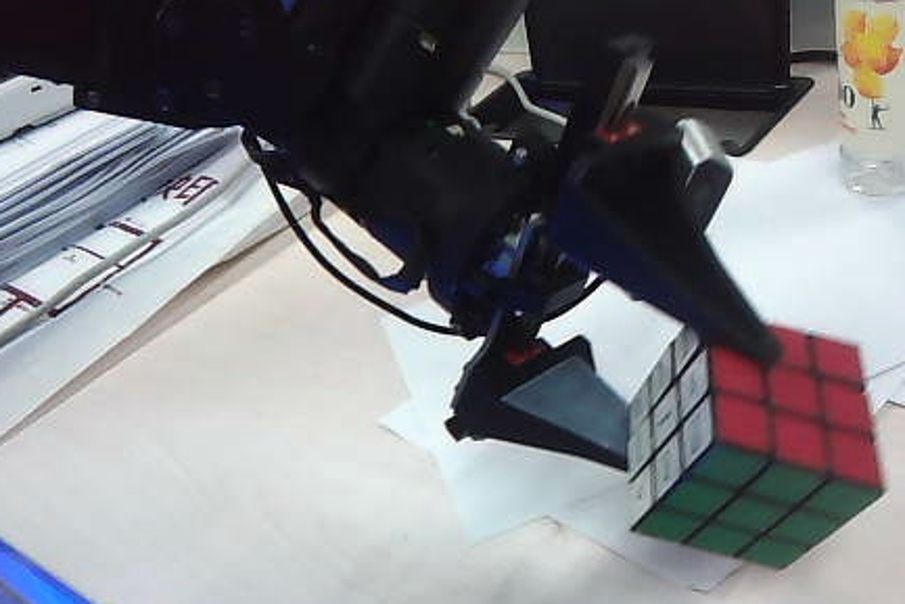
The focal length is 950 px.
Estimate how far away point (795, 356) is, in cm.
30.9
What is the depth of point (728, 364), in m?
0.30
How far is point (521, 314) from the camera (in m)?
0.35
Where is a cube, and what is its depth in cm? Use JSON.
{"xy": [753, 458], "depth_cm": 28.6}
